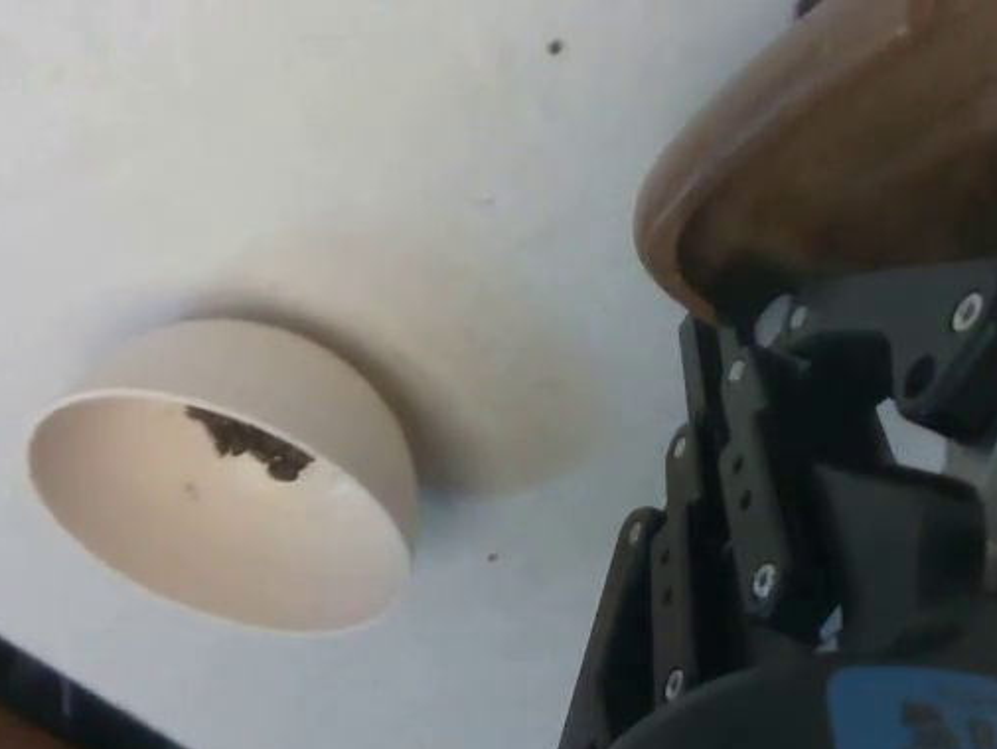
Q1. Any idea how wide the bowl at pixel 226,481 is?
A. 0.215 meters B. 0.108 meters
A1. B

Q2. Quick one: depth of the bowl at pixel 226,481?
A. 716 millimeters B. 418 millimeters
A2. B

